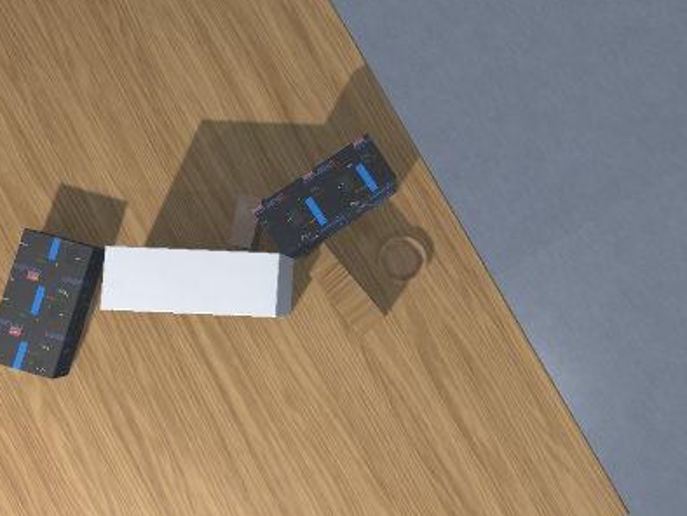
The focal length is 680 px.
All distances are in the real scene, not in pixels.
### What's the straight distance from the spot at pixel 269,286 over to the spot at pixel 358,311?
9.2 cm

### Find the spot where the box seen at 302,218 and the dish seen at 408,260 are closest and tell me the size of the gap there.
3.8 cm

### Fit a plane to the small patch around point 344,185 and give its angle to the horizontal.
0°

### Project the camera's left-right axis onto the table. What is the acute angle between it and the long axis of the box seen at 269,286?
3°

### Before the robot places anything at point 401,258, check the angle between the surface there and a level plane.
1°

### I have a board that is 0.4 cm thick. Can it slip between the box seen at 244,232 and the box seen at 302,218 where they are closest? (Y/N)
Y

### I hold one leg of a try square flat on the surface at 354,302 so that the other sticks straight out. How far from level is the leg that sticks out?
90°

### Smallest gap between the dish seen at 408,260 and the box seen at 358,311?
2.4 cm

